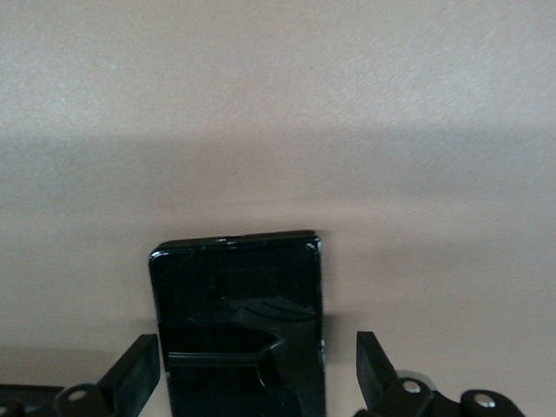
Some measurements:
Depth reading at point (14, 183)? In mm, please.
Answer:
132 millimeters
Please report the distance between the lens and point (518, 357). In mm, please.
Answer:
172 millimeters
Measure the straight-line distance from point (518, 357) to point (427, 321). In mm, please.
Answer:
56 millimeters
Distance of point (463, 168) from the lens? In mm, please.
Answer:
146 millimeters
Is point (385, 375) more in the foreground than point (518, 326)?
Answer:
Yes
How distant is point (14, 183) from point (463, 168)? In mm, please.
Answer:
186 millimeters
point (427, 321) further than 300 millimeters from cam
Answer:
No
